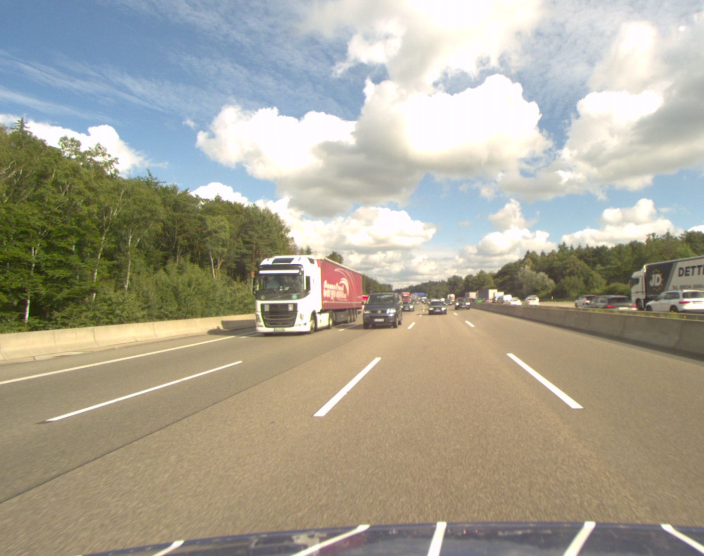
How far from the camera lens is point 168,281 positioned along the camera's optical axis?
5656 centimetres

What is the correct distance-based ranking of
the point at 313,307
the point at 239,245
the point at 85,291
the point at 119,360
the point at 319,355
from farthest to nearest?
the point at 239,245
the point at 85,291
the point at 313,307
the point at 119,360
the point at 319,355

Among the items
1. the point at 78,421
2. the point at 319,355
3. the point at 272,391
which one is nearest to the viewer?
the point at 78,421

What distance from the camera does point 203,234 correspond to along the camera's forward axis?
76.6 m

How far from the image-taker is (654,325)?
36.6 ft

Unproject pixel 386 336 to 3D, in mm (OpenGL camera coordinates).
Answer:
(1756, -2665, -19889)

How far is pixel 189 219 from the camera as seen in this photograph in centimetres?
7037

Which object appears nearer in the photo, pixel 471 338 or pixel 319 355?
pixel 319 355

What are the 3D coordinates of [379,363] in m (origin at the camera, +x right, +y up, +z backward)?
(0.82, -2.27, -11.55)

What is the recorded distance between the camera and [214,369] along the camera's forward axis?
12045 millimetres

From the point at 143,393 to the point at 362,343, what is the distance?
8809 millimetres

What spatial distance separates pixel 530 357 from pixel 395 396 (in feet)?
17.0

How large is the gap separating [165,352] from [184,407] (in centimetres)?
1013

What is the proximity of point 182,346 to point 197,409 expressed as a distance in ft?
41.5

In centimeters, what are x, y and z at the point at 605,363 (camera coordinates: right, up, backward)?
(594, -199, -917)

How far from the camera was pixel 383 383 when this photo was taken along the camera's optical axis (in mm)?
8790

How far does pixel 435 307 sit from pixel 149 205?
1199 inches

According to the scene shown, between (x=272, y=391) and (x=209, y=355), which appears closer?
(x=272, y=391)

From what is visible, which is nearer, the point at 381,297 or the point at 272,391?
the point at 272,391

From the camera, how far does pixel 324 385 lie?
9.01 m

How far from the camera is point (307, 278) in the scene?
21.8 meters

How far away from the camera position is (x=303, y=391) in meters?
8.54

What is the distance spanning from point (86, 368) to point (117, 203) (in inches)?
1541
